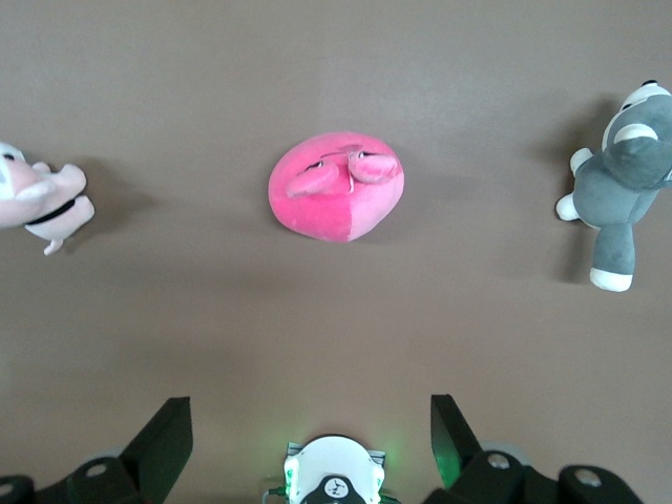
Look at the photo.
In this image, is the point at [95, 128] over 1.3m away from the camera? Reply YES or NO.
NO
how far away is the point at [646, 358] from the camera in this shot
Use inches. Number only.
27.8
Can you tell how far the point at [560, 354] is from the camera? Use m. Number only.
0.707
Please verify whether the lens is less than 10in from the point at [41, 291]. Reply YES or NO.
NO
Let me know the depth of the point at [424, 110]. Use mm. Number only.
613
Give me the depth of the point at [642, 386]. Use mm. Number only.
719
